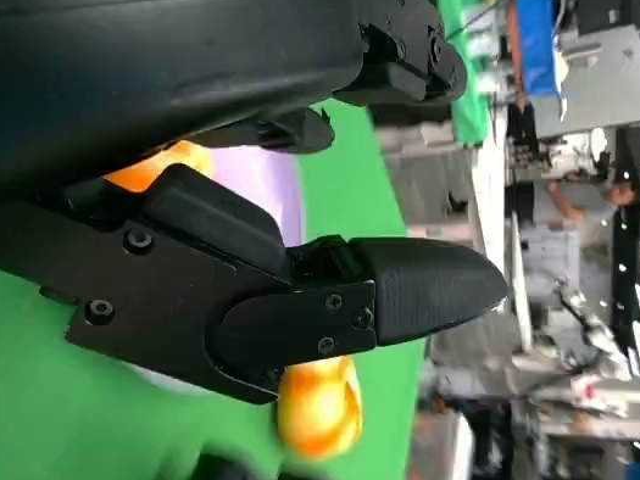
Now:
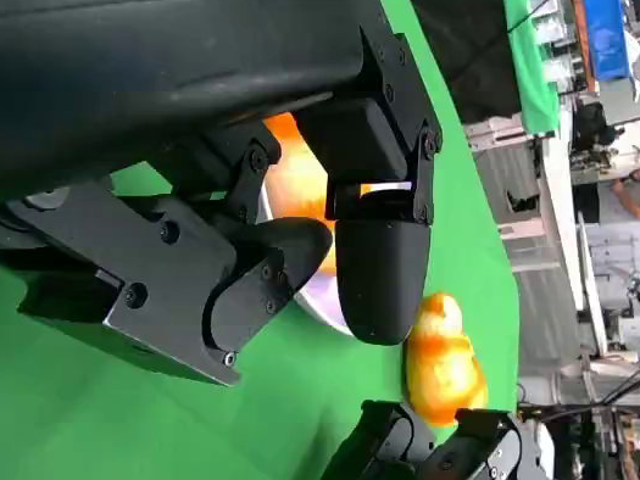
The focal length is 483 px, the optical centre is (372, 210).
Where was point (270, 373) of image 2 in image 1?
[101, 426]
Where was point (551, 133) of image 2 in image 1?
[480, 143]
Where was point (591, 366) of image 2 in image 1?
[513, 361]
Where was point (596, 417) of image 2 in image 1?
[514, 408]
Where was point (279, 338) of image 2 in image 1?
[118, 388]
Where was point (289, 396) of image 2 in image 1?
[125, 446]
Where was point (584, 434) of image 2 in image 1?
[504, 423]
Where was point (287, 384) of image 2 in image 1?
[123, 434]
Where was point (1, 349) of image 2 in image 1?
out of view
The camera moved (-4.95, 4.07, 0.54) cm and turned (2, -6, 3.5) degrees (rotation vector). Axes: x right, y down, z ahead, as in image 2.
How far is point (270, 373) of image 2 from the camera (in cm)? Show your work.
In image 1: (101, 426)
Lens distortion: small
Without the rotation = (101, 426) rotated by (-2, 6, -3.5) degrees = (174, 449)
Parallax in x = 174 - 270 = -96 px
Pixels from centre = 174 - 372 = -198 px
Depth = (focal length * move right - pixels from centre * move ahead) / parallax = (483 * (-4.95) - (-198) * 0.54) / (-96) = (-2390.85 - (-106.92)) / (-96) = -2283.93 / (-96) = 23.8 cm
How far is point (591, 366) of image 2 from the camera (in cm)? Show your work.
In image 1: (513, 361)
Lens distortion: small
Without the rotation = (513, 361) rotated by (-2, 6, -3.5) degrees = (582, 375)
Parallax in x = 582 - 591 = -9 px, too small to triangulate
Depth ≈ 243.2 cm
